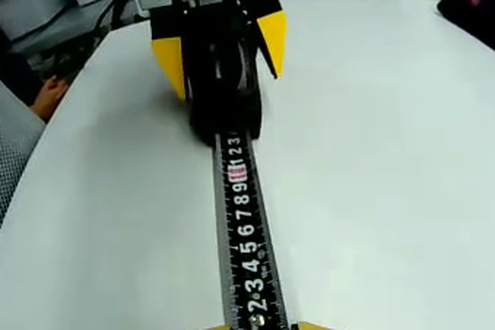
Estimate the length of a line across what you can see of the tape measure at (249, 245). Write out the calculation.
Real size: about 2.7 cm
Edge pixels: (219, 252), (271, 241)
Size in the image = sqrt((271 - 219)^2 + (252 - 241)^2) = 53 px
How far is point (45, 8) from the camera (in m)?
0.930
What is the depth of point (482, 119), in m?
0.223
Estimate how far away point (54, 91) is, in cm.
69.1
